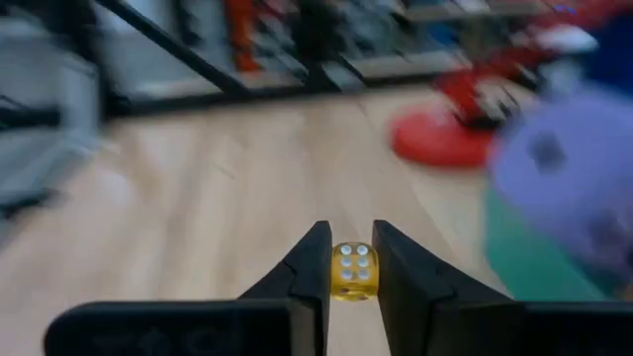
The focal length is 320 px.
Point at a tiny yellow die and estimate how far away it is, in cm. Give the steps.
Position in the image: (353, 271)
Edges: (354, 301), (356, 242)
Size in pixels = sqrt((356 - 354)**2 + (301 - 242)**2) = 59 px
Real size ~ 1.7 cm
Distance from the camera = focal length * real size / size in pixels = 320 * 1.7 / 59 = 9.2 cm
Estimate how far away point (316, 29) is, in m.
0.52
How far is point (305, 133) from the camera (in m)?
0.46
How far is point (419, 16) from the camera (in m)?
1.85
